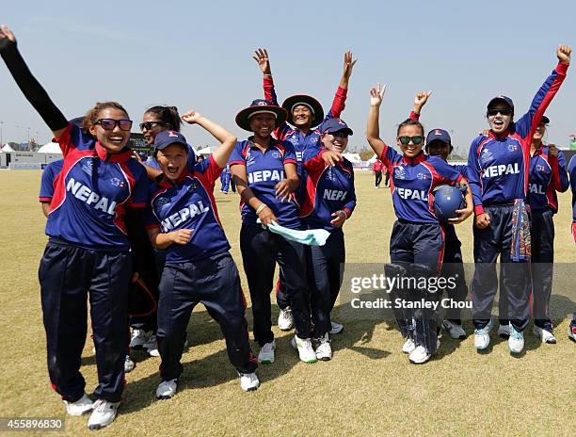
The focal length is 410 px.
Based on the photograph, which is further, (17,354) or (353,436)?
(17,354)

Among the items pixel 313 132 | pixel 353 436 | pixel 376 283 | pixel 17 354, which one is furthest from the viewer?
pixel 376 283

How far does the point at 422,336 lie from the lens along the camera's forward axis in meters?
4.16

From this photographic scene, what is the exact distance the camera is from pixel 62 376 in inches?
125

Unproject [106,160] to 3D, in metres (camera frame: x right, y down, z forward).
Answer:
(-1.40, -0.45, 3.21)

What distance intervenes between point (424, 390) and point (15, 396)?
3.48 metres

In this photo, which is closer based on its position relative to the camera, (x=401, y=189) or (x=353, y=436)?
(x=353, y=436)

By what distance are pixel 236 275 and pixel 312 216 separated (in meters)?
1.21

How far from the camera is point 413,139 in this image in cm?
426

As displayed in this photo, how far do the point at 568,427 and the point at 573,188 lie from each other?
2.56 metres

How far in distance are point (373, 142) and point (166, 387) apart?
3153 millimetres

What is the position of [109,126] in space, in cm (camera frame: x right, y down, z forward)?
(-135, -69, 314)

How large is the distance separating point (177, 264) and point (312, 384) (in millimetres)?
1604

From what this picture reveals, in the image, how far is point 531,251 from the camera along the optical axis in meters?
4.62

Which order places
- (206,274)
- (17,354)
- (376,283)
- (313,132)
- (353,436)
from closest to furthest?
1. (353,436)
2. (206,274)
3. (17,354)
4. (313,132)
5. (376,283)

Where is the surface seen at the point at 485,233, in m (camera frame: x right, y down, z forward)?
(2.13, 0.16, 4.48)

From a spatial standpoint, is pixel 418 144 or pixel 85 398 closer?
pixel 85 398

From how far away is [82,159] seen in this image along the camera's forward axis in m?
3.12

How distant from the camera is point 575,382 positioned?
3.65 meters

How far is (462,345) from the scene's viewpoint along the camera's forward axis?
455 cm

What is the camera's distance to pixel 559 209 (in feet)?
50.6

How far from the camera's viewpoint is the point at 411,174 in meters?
4.30

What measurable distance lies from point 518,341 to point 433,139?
7.78 ft
